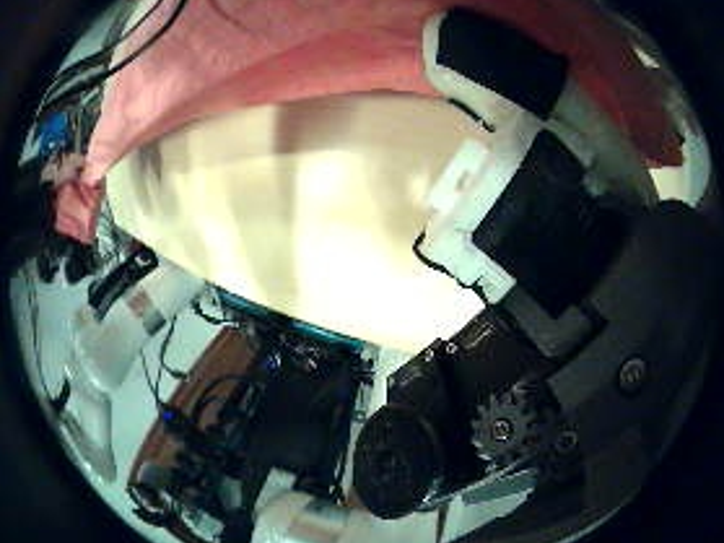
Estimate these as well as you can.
1. What distance separates point (208, 297) from the camera in m?
approx. 0.371 metres
2. the depth at point (421, 326) in m?
approx. 0.196 metres
3. Quick one: depth of point (232, 263) in m?
approx. 0.216 metres
4. Could you estimate how far point (195, 349) is from the camera in m?
approx. 1.216 metres
5. distance from camera to point (294, 258) in m?
approx. 0.183 metres
6. Find the depth of point (286, 237). I need it in m.
approx. 0.171 metres
